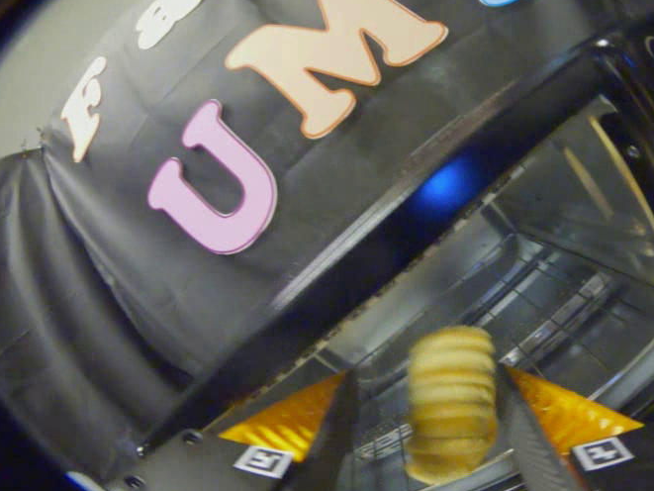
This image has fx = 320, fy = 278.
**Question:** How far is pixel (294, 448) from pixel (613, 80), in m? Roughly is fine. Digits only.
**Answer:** 0.16

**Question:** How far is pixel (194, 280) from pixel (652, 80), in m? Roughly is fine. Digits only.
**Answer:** 0.81

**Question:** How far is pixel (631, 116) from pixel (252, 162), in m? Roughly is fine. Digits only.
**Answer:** 0.63

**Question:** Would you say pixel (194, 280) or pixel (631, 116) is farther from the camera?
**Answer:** pixel (194, 280)

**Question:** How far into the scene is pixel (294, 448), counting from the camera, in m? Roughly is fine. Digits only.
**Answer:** 0.08

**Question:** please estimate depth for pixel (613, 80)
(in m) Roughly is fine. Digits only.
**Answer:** 0.05

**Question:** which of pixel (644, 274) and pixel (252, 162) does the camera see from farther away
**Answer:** pixel (252, 162)

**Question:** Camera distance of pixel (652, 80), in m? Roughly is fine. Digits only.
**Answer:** 0.04

